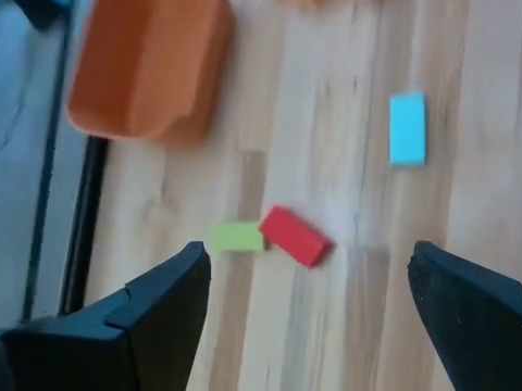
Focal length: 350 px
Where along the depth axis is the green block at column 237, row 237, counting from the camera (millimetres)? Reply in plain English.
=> From the lens, the green block at column 237, row 237 is about 356 millimetres away.
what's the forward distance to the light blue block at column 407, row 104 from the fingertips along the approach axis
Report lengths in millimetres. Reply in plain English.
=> The axial distance from the jaws to the light blue block at column 407, row 104 is 225 millimetres.
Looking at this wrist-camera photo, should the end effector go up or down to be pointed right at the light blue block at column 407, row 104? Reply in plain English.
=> In the wrist camera image, pointing straight at the light blue block at column 407, row 104 requires the gripper to move up.
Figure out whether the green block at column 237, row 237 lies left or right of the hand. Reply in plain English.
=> From the hand's current position, the green block at column 237, row 237 is to the left.
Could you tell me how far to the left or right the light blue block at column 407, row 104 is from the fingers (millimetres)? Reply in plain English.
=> In the left-right direction, the light blue block at column 407, row 104 is displaced from the claw by 105 millimetres to the right.
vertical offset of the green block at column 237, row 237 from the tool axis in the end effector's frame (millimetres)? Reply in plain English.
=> The gripper's vertical error to the green block at column 237, row 237, expressed in its own frame, is 103 millimetres down.
